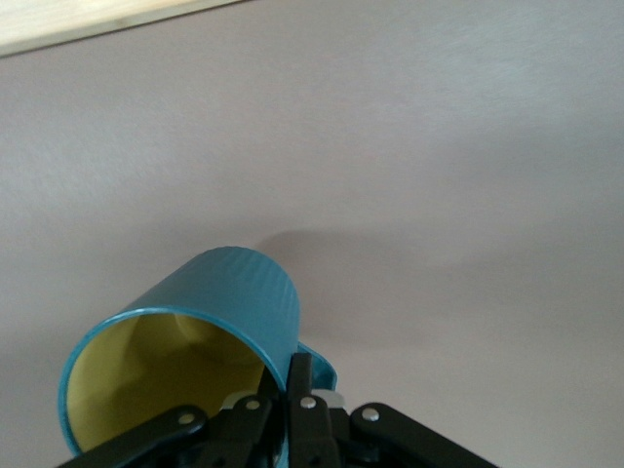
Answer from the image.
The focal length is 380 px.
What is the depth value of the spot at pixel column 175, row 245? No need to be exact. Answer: 26 cm
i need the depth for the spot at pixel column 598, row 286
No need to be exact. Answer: 26 cm
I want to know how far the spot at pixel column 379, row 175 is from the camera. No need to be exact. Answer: 25 cm
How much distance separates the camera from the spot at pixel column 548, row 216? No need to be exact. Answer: 25 cm
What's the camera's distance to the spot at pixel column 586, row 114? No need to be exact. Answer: 23 cm
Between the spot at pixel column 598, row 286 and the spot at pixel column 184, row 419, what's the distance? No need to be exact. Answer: 28 cm
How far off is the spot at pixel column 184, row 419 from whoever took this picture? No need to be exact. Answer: 11 cm
